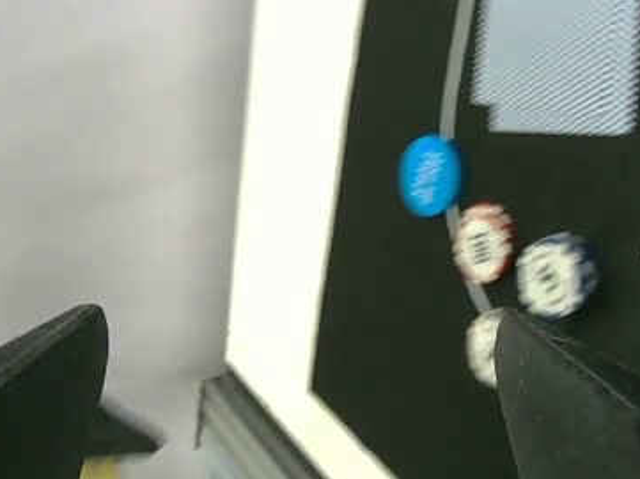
Please tell me the depth of the point at (447, 169) as seen from the camera.
[A] 42.3 cm
[B] 77.9 cm
[A]
Estimate the camera's range to the point at (55, 371).
[A] 7.6 cm
[B] 3.1 cm
[C] 4.9 cm
[D] 11.8 cm
[D]
I'm wondering how far the point at (36, 167) is from the point at (447, 169).
[A] 70.8 cm
[B] 124.9 cm
[C] 40.1 cm
[C]
depth of the point at (36, 167)
[A] 185.6 cm
[B] 37.4 cm
[C] 108.8 cm
[D] 63.8 cm
[D]
